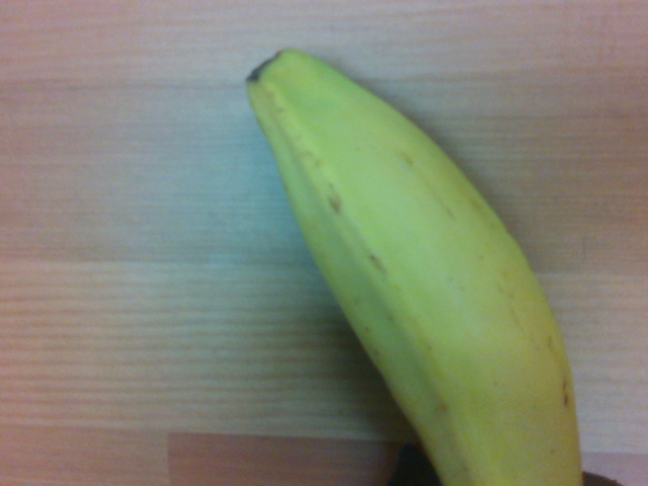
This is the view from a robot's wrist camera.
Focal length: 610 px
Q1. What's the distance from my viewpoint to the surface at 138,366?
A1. Somewhere near 16.0 cm.

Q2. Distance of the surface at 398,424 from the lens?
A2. Looks like 15.8 cm.

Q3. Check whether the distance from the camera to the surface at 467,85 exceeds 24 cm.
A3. no

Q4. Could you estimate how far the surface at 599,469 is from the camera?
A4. 15.3 cm.

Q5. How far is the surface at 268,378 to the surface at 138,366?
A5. Approximately 3.4 cm.

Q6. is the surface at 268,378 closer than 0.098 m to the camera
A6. no

